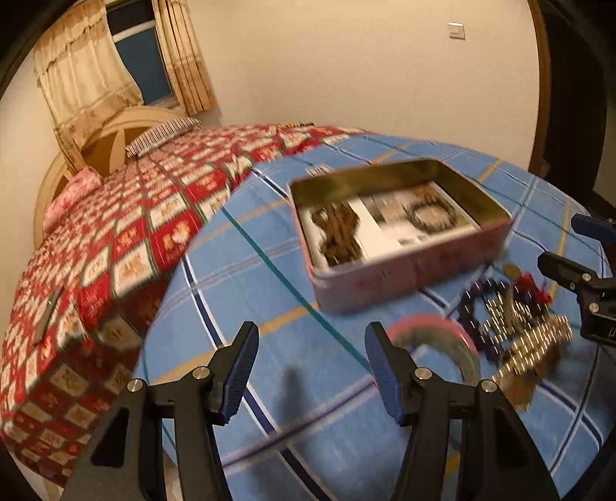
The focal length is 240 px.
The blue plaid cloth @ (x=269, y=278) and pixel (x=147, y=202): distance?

Measured in 3D, the distance from the blue plaid cloth @ (x=269, y=278) to pixel (x=147, y=202) is 42.6cm.

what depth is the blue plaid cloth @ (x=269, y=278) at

The picture puts the blue plaid cloth @ (x=269, y=278) at a depth of 21.3cm.

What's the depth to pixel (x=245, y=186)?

The z-distance from the camera to pixel (x=245, y=186) is 34.3cm.

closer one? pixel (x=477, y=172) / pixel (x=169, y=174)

For pixel (x=477, y=172) versus pixel (x=169, y=174), closer to the camera is pixel (x=477, y=172).

